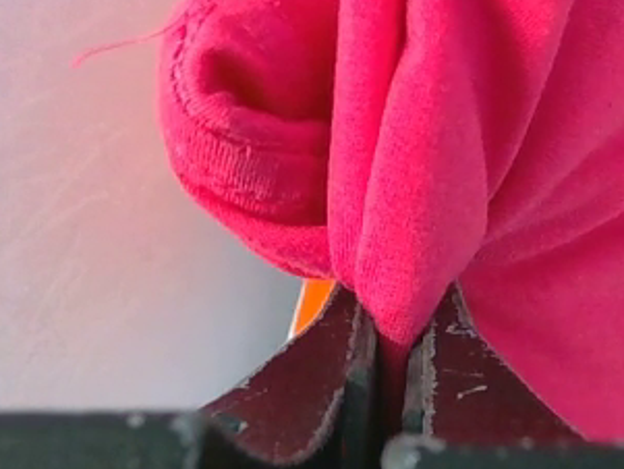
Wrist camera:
Comparing the point at (502, 46) and the point at (86, 326), the more distant object is the point at (86, 326).
The image puts the point at (589, 384) at a depth of 0.163 metres.
The estimated depth of the point at (390, 250) from the camera is 0.107 metres.
